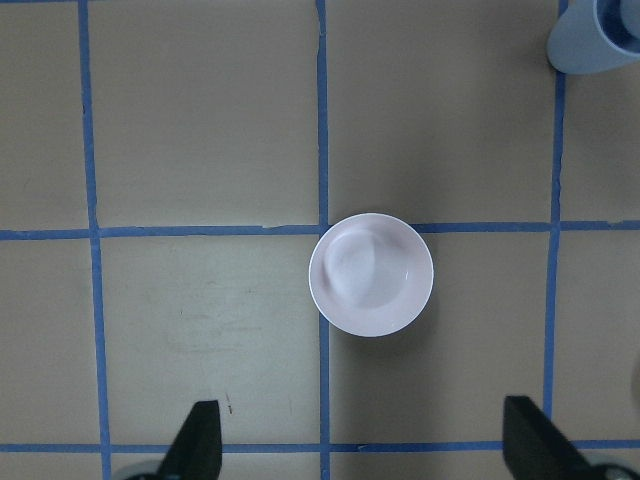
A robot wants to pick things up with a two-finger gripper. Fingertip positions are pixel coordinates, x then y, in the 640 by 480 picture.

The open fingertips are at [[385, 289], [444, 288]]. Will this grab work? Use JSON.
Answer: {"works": true}

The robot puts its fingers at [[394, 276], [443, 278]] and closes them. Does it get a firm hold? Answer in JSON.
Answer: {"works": true}

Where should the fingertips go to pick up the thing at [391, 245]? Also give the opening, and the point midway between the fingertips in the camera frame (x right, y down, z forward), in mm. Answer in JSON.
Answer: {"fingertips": [[368, 292], [368, 345]], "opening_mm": 56, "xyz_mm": [47, 80, 480]}

